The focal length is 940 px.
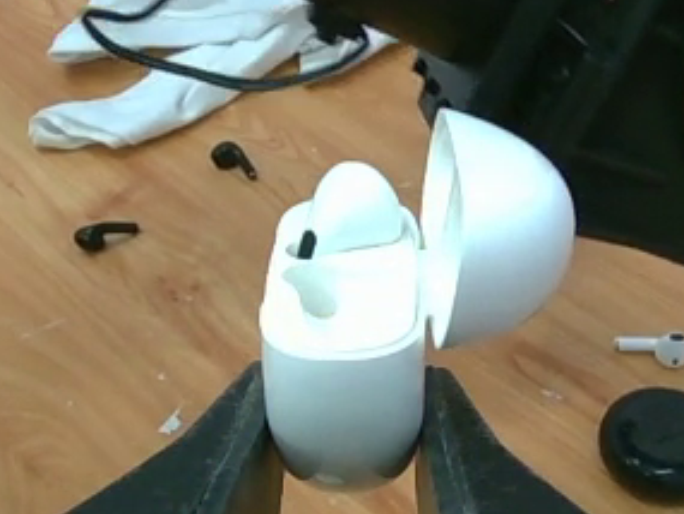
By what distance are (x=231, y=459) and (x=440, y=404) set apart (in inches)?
1.31

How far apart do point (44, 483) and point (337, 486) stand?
28.9 cm

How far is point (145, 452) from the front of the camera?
384 mm

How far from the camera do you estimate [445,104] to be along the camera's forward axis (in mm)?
283

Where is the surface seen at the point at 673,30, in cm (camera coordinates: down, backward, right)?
(-6.1, -24.7, 8.9)

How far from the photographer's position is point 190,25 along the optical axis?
0.627 m

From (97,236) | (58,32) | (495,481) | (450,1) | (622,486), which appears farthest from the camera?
(58,32)

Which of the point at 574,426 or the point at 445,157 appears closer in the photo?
the point at 445,157

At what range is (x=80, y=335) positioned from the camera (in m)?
0.441

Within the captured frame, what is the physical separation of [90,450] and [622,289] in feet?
0.816

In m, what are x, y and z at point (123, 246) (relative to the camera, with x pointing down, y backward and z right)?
(-0.005, -0.490, -0.112)

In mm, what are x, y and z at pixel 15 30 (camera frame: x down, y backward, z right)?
(-166, -698, -239)

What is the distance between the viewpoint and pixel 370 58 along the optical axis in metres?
0.623

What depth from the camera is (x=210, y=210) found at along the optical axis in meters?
0.509

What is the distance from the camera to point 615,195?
0.276m

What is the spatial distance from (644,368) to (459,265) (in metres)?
0.317

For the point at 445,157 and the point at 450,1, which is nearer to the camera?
the point at 445,157

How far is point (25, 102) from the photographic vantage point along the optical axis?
61.5 centimetres

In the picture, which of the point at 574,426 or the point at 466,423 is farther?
the point at 574,426

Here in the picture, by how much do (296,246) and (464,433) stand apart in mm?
32

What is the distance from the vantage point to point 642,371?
395mm

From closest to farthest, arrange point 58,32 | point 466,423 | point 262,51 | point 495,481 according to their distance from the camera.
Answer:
point 495,481 < point 466,423 < point 262,51 < point 58,32
